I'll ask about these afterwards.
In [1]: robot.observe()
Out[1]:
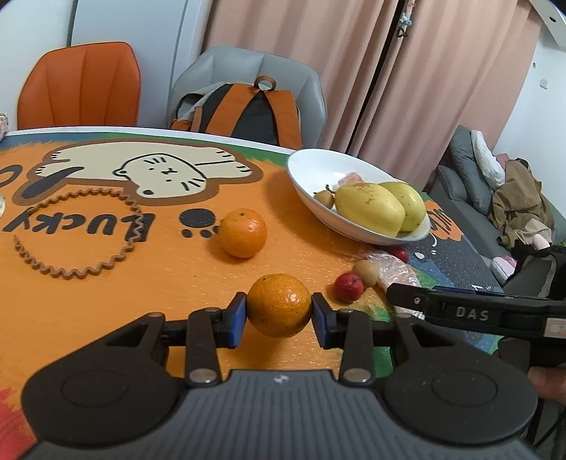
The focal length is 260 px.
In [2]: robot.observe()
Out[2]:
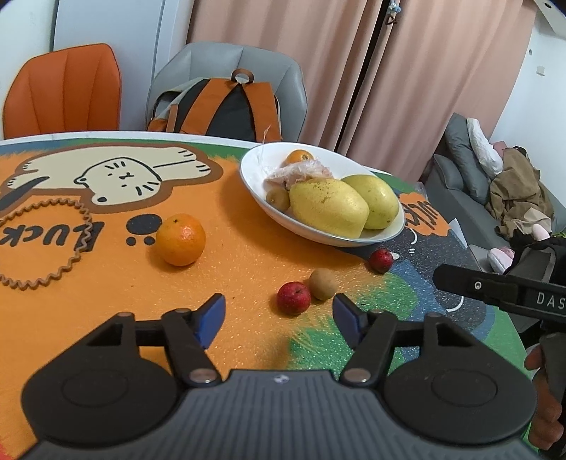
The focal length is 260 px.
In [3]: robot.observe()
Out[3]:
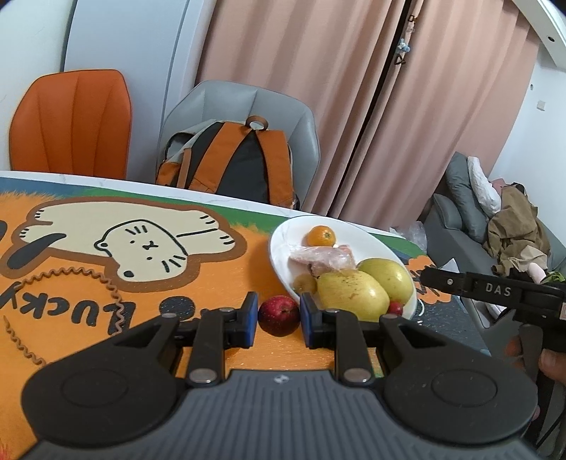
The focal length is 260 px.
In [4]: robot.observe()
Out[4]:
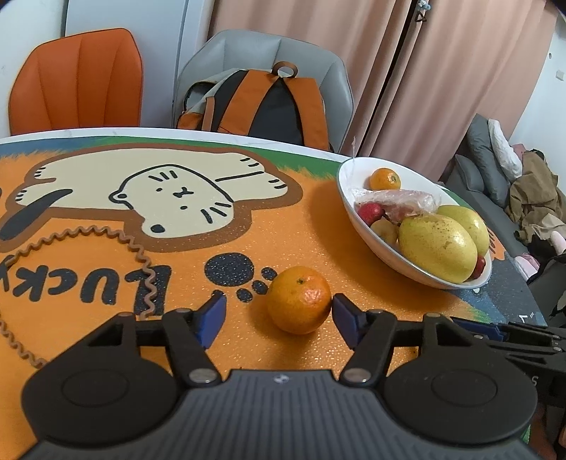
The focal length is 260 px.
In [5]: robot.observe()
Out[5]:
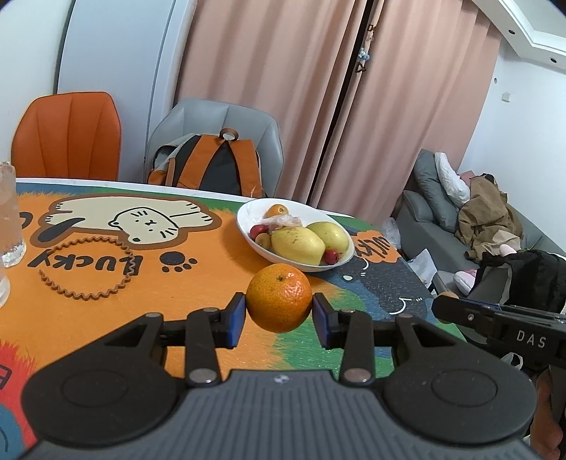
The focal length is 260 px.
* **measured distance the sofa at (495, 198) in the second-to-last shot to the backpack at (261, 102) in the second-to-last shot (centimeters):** 182.8
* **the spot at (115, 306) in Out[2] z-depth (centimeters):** 16.4
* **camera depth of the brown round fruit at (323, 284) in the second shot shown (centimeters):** 21.1
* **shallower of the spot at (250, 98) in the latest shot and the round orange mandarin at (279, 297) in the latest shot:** round orange mandarin at (279, 297) in the latest shot
